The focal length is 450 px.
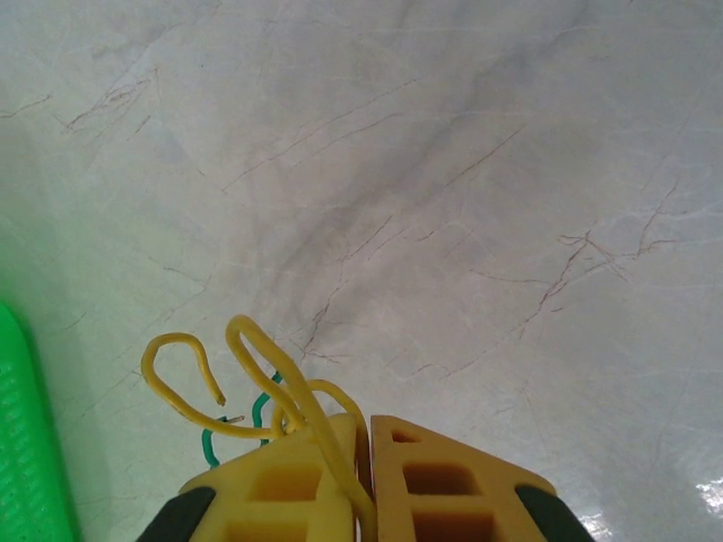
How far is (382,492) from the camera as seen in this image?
2.42 inches

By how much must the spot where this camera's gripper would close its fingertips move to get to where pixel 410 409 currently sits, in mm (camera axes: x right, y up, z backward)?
(17, -11, -58)

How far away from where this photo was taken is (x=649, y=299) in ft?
0.388

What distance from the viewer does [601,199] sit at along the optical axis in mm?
118

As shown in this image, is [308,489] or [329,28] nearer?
[308,489]

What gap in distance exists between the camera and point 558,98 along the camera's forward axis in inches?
4.58

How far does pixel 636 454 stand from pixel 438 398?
0.191ft

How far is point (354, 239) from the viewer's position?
146 millimetres

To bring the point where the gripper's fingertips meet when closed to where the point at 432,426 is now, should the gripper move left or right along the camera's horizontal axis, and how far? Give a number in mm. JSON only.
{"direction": "right", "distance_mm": 24}

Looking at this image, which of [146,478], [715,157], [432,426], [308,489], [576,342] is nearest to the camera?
[308,489]

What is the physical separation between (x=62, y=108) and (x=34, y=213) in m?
0.052

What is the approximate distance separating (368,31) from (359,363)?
10.6 centimetres

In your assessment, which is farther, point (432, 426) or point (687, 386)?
point (432, 426)

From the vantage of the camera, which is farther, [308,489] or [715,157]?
[715,157]

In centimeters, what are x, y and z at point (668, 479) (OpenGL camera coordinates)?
(8.9, -5.9, -12.5)

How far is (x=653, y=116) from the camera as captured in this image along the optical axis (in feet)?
0.360

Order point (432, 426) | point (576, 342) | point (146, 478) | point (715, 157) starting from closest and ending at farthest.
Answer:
point (715, 157), point (576, 342), point (432, 426), point (146, 478)

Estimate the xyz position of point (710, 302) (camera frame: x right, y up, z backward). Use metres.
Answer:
(0.091, -0.008, -0.113)

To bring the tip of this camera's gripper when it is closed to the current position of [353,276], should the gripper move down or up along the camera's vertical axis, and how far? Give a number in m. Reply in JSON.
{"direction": "up", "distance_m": 0.034}

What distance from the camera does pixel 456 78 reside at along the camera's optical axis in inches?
4.90

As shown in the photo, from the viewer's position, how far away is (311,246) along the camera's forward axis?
152mm

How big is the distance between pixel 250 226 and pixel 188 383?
7.6cm

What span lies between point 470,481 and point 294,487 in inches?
1.11

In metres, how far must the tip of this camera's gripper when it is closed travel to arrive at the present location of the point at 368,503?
0.032

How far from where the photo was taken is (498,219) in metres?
0.128

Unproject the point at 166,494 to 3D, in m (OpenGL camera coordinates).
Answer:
(-0.089, -0.104, -0.206)

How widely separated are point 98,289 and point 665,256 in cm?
21.1
